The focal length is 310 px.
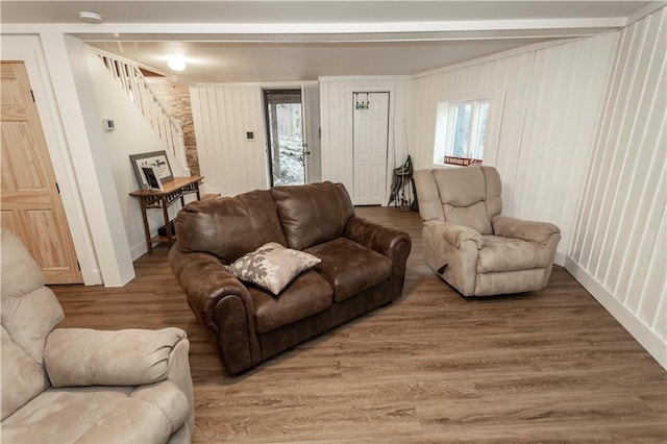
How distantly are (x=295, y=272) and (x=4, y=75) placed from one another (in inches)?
111

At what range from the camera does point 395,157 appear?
18.0ft

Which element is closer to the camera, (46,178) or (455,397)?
(455,397)

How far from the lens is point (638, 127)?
2254 millimetres

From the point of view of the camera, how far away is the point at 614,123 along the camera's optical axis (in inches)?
99.8

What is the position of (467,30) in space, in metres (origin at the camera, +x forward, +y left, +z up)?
(2.46, -1.07, 1.53)

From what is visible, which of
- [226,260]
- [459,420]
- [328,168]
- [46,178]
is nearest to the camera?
[459,420]

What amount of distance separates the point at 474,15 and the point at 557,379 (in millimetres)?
2524

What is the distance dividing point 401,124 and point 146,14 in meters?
4.03

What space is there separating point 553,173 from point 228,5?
328cm

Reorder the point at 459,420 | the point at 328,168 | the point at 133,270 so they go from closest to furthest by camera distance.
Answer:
the point at 459,420 → the point at 133,270 → the point at 328,168

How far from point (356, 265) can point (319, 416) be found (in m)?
0.96

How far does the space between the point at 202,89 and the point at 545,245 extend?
5594mm

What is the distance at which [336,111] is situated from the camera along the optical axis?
5.18 meters

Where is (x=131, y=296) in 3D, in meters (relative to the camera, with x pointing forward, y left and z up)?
(2.77, 1.81, -0.67)

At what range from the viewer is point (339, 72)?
4691 millimetres

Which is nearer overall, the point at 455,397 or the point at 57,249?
the point at 455,397

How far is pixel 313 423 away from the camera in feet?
5.16

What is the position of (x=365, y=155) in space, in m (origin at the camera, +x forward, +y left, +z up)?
(5.44, -0.56, 1.17)

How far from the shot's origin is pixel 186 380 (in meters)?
1.34

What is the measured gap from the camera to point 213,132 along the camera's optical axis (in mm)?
5648

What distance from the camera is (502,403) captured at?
5.41 feet

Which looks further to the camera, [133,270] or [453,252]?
[133,270]
